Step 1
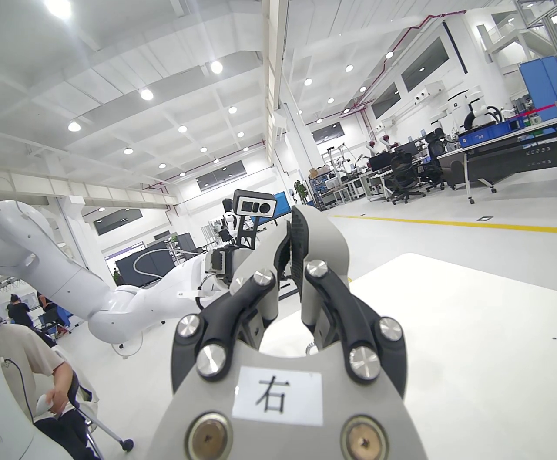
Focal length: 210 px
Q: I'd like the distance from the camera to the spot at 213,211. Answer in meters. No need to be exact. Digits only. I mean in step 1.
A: 6.5
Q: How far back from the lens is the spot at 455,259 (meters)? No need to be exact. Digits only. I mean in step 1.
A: 1.8
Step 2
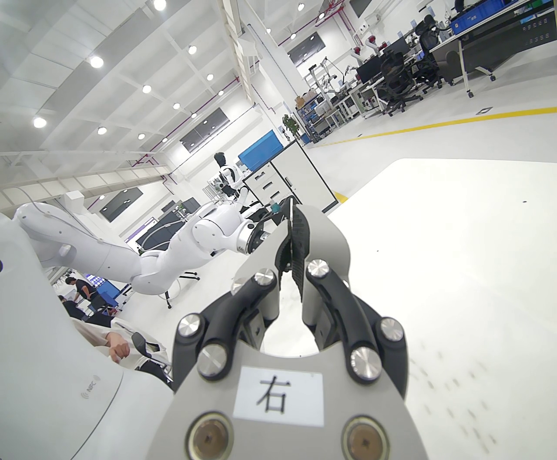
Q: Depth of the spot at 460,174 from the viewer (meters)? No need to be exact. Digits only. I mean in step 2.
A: 0.4
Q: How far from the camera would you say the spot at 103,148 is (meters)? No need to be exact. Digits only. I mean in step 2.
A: 4.6
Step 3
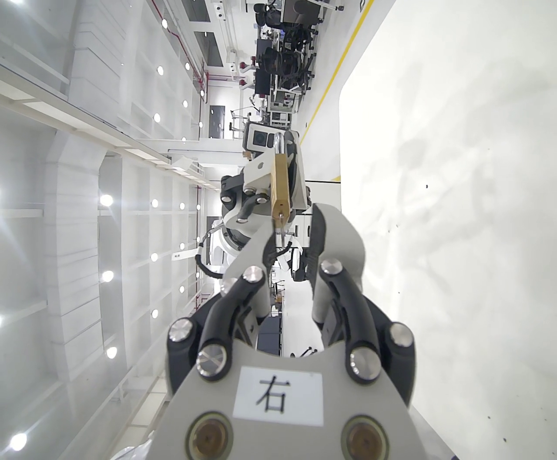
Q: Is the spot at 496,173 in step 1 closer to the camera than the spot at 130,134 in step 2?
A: yes
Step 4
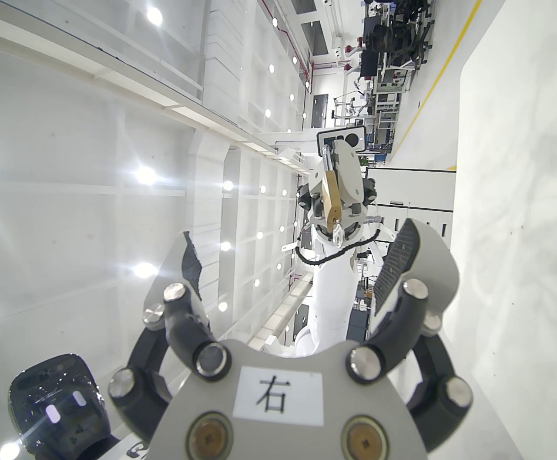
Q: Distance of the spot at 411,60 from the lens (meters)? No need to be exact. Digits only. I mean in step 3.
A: 0.3
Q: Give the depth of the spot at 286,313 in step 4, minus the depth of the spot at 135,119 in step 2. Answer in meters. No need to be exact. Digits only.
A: 1.7
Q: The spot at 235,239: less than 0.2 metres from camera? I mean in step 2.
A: no
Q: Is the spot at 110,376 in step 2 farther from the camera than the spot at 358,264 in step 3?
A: yes
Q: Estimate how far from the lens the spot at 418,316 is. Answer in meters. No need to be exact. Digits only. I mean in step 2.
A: 0.3
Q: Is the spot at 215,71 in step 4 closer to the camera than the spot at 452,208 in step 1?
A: no
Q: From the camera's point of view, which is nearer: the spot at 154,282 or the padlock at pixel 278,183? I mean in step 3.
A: padlock at pixel 278,183
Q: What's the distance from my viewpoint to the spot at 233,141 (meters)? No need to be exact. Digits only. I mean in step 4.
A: 4.3
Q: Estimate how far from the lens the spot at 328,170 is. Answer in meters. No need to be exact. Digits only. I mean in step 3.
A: 3.0
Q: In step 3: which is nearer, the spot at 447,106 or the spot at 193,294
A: spot at 447,106
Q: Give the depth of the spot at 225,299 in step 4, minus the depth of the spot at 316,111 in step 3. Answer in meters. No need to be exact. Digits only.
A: 1.0
